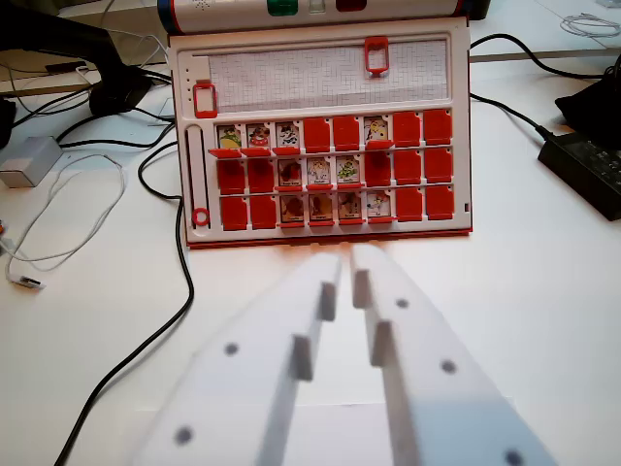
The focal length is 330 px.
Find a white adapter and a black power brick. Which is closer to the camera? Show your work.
White adapter: pixel (27, 160), depth ~ 45.1 cm
Black power brick: pixel (583, 173), depth ~ 37.3 cm
Comparison: 37.3 < 45.1
Closer: black power brick
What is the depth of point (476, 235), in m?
0.359
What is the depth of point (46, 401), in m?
0.277
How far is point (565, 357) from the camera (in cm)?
27.3
